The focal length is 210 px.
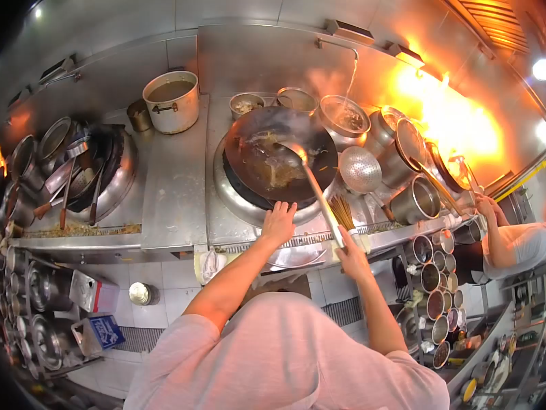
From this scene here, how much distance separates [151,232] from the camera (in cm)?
72.6

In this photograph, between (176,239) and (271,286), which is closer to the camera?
(176,239)

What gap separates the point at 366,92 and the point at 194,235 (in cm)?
169.4

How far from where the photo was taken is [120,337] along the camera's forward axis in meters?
1.073

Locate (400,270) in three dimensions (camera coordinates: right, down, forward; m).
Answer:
(1.220, 0.637, 1.679)

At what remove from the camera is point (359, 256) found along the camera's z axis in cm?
49.5

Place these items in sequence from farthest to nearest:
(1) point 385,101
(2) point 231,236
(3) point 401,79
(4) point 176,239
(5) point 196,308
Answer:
1. (1) point 385,101
2. (3) point 401,79
3. (2) point 231,236
4. (4) point 176,239
5. (5) point 196,308

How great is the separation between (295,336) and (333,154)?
2.360ft

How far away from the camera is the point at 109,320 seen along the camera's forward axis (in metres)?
1.082

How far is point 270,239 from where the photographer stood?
54.0 cm

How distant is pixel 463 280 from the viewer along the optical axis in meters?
0.828

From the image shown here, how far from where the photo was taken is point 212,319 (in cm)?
34.8

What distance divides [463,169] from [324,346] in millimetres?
1534

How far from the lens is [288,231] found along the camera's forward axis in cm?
57.8

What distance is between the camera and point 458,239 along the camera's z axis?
1.668 m

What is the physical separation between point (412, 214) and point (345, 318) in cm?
111.7

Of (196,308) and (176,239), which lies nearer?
(196,308)

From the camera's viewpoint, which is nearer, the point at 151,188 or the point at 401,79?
the point at 151,188

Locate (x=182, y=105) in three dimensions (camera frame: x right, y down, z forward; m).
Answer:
(-0.413, -0.446, 0.810)

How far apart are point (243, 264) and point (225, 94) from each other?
105.5cm

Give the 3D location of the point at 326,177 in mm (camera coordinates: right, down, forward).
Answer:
(214, -110, 821)

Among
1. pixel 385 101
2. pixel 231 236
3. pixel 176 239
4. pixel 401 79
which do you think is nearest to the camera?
pixel 176 239

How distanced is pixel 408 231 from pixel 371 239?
0.883 ft
